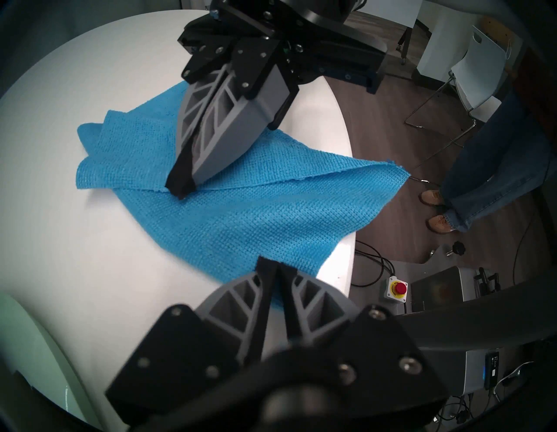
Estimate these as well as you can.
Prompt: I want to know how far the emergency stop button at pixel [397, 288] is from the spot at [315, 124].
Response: Approximately 70.3 centimetres.

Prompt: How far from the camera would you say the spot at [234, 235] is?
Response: I'd estimate 12.5 centimetres.

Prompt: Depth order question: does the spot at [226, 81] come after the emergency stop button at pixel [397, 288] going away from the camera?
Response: No

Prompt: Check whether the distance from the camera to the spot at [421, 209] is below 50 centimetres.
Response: No

